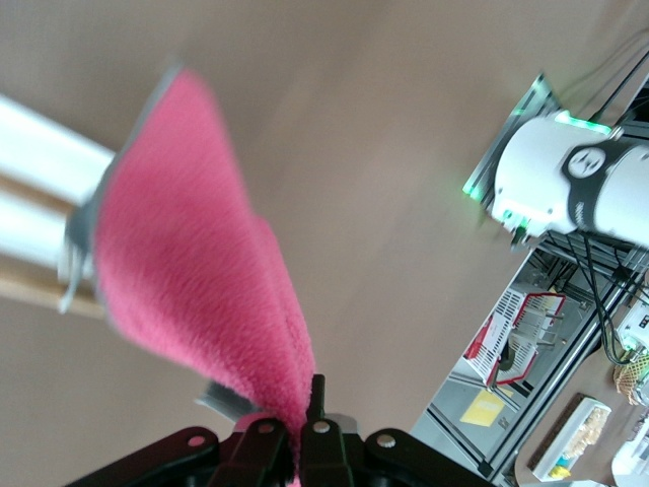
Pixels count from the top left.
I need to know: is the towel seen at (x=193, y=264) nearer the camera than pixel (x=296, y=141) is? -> yes
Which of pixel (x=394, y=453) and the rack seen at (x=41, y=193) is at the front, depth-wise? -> pixel (x=394, y=453)
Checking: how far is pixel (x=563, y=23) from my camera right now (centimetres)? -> 53.5 centimetres
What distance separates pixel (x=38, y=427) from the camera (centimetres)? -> 38.7 centimetres
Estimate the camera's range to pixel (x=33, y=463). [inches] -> 15.8 inches
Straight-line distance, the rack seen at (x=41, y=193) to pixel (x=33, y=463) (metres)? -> 0.289 metres
